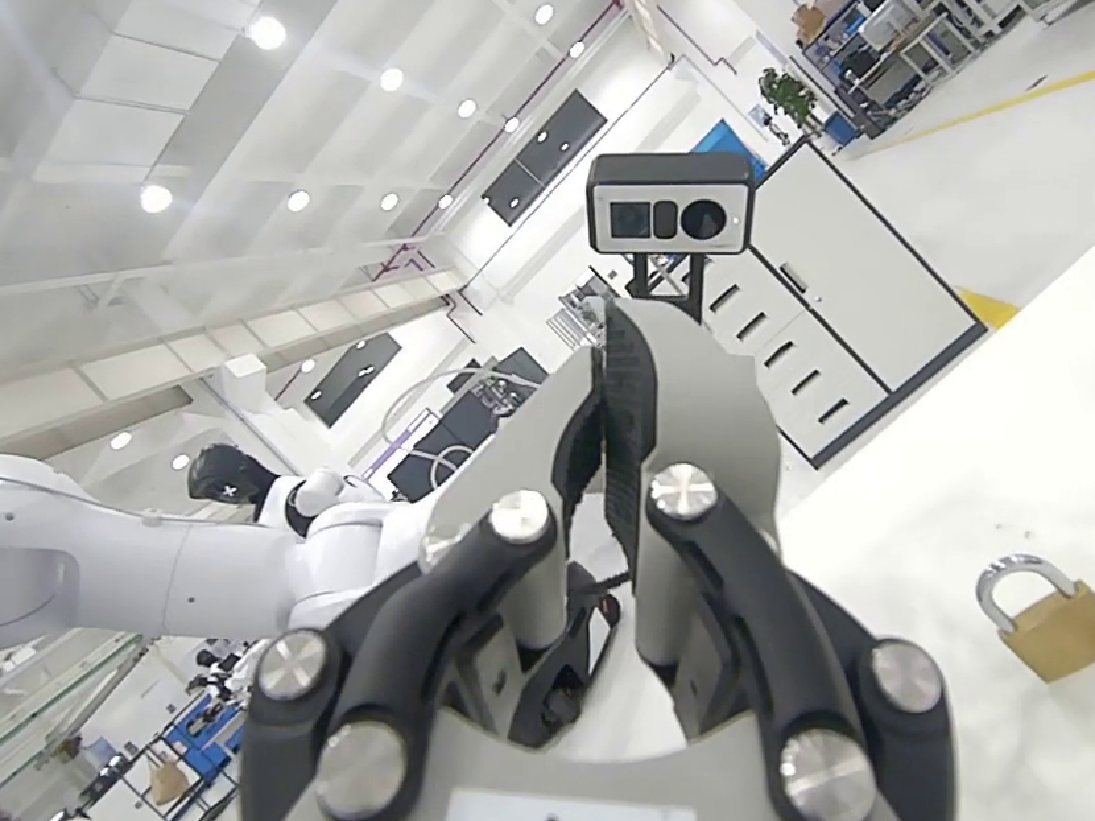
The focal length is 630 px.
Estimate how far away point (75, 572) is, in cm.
43.4
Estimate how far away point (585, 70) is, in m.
6.529
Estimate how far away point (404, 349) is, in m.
6.246
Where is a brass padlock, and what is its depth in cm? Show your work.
Location: (1071, 628)
Endpoints: (1010, 649), (1077, 583)
Apparent span = √((1077 − 1010)² + (649 − 583)²) = 94 px
Actual span ≈ 4.2 cm
Distance from the camera = focal length × actual span / apparent span = 630 × 4.2 / 94 = 28.1 cm
